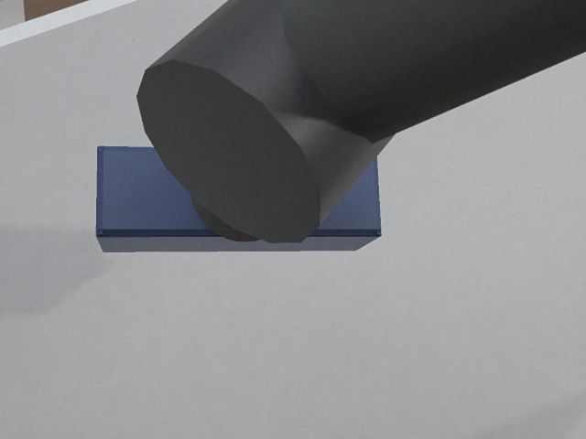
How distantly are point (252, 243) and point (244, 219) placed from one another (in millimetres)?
144

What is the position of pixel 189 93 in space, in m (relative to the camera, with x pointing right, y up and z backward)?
(-0.026, 0.032, -0.188)

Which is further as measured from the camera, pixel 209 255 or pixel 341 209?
pixel 209 255

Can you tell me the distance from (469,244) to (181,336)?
256 millimetres

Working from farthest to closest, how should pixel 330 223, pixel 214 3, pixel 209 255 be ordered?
1. pixel 209 255
2. pixel 214 3
3. pixel 330 223

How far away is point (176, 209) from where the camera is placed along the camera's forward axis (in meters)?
0.33

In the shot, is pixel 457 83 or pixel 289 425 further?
pixel 289 425

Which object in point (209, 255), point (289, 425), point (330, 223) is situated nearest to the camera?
point (330, 223)

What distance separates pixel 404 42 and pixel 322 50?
0.072 feet

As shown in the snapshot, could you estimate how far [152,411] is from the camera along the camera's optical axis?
66.4 centimetres

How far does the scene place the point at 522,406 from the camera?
86.1cm

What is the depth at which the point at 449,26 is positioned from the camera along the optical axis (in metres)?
0.15

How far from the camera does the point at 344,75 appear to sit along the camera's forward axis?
0.575 ft

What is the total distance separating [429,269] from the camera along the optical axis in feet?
2.14

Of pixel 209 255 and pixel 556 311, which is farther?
pixel 556 311

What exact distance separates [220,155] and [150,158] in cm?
14.4

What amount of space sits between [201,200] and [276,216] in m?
0.03

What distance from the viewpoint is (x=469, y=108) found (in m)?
0.55

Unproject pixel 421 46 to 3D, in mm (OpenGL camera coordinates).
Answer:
(27, 37, -160)

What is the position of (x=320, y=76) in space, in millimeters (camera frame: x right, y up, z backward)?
(6, 34, -179)

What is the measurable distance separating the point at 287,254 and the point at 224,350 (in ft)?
0.37

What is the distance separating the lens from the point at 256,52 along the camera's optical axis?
0.18 meters

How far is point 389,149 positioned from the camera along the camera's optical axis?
55.0 cm
